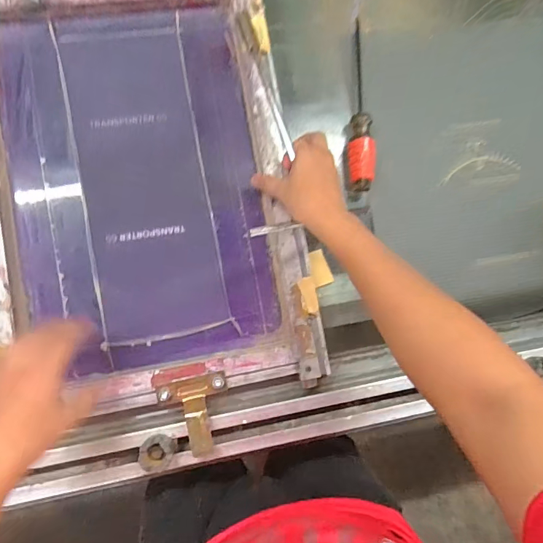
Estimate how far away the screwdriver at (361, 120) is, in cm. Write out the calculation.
Opposite edges: (359, 18), (359, 196)
Physical span across the line of sight: about 24.6 cm
Span in the image = 196 - 18 = 178 px
Focal length: about 430 px
Depth = focal length * physical span / span in the image = 430 * 24.6 / 178 = 59.4 cm
